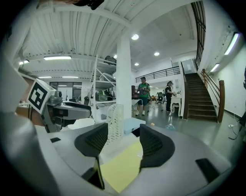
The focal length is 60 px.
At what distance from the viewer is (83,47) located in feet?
4.896

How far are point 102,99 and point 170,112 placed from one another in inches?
102.35

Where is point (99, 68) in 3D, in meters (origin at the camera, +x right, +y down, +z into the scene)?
(-0.625, -0.712, 1.346)

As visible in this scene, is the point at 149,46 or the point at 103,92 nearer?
the point at 103,92

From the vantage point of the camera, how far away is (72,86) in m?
4.103

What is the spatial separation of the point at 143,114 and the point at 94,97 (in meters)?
2.116

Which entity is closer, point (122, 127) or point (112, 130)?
point (112, 130)

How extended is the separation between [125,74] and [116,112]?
2.975 ft

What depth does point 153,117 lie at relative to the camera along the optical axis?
204.3 cm

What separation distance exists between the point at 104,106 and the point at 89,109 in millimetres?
1209

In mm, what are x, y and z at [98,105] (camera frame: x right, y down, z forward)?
(-554, 225, 1212)

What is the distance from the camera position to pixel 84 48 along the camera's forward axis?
156.0 cm

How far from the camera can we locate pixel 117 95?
1.176m

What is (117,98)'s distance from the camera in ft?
3.938

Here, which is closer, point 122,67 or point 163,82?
point 122,67

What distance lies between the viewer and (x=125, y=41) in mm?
1131

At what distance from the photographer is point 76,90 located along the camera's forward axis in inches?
170.58
